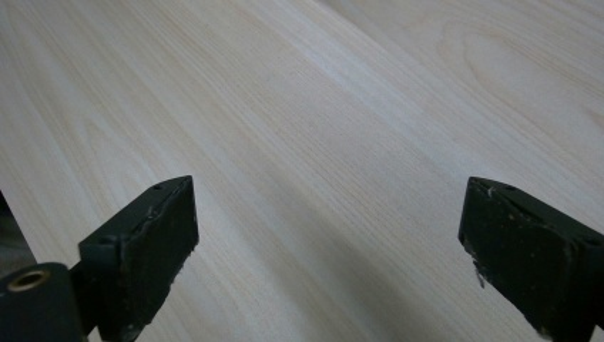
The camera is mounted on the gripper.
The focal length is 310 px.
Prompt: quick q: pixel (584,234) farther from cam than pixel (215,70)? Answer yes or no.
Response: No.

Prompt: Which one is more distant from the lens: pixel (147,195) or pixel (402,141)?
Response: Pixel (402,141).

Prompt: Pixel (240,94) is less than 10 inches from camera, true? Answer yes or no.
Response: Yes.

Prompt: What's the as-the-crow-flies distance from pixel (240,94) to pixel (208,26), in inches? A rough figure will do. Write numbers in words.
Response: Two inches.

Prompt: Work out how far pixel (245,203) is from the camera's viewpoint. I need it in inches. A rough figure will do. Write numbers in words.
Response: Six inches.

